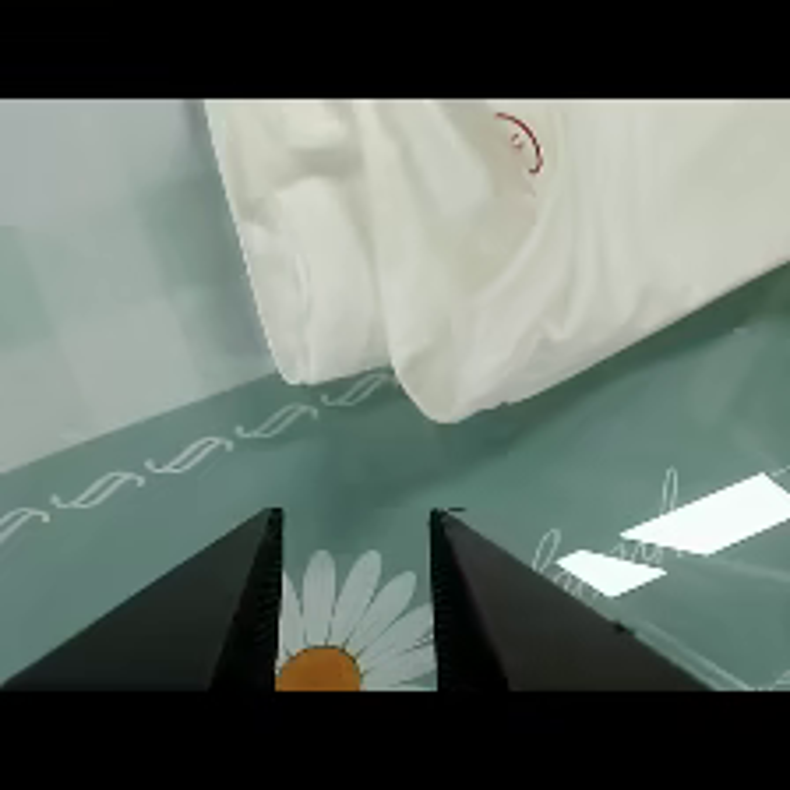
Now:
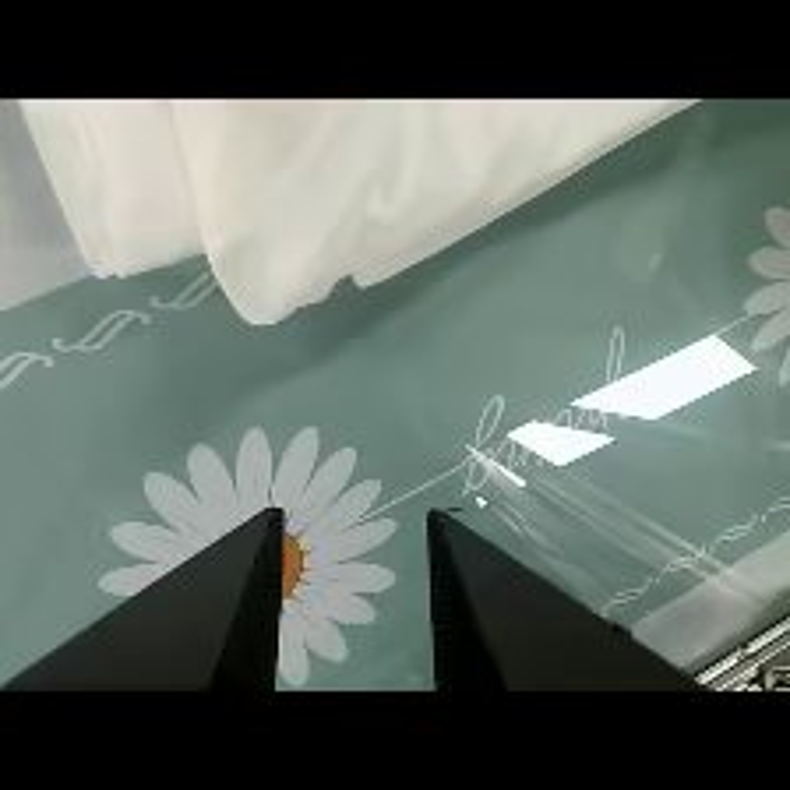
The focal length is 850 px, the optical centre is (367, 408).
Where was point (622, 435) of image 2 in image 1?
[675, 570]
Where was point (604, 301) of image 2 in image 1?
[655, 439]
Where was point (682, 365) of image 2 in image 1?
[732, 502]
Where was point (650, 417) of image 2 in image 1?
[703, 552]
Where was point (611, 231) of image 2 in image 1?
[661, 373]
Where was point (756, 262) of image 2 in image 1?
out of view
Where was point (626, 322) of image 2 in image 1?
[676, 459]
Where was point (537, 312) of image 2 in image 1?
[591, 447]
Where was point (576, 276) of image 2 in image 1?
[628, 415]
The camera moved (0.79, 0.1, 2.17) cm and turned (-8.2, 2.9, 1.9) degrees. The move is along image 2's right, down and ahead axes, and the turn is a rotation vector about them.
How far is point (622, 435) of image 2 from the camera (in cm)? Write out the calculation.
Match in image 1: (675, 570)
Lens distortion: small
With the camera's turn undone = (675, 570) rotated by (8.2, -2.9, -1.9) degrees = (626, 436)
Parallax in x = 626 - 622 = 4 px, too small to triangulate
Depth by eye ≈ 38.8 cm
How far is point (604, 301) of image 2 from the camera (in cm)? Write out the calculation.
Match in image 1: (655, 439)
Lens distortion: small
With the camera's turn undone = (655, 439) rotated by (8.2, -2.9, -1.9) degrees = (608, 309)
Parallax in y = 309 - 301 = 8 px, too small to triangulate
Depth by eye ≈ 36.4 cm
